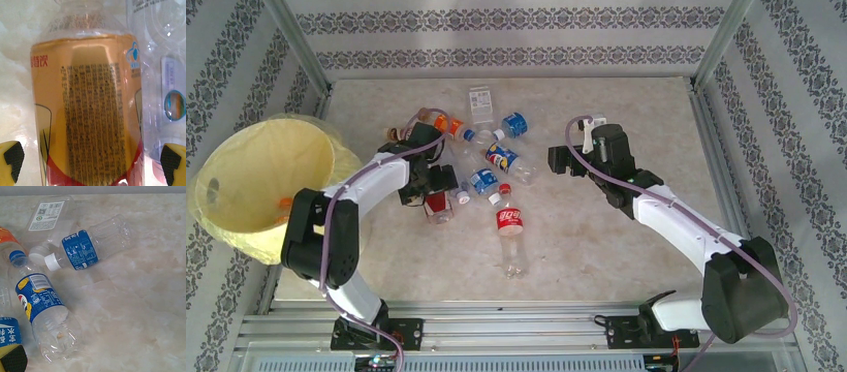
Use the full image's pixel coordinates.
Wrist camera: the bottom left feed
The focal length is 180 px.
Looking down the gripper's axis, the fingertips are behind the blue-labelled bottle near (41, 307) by 0.139m.
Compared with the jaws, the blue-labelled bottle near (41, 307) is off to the left.
